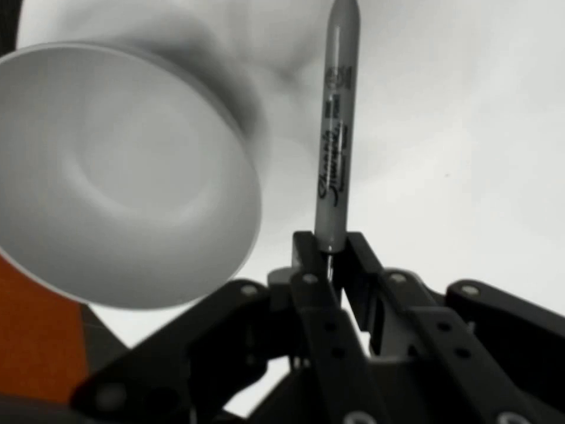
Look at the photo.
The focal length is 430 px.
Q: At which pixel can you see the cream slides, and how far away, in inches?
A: I can't see the cream slides here.
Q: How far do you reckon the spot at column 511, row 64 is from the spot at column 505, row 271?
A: about 6.4 inches
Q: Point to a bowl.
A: column 121, row 176
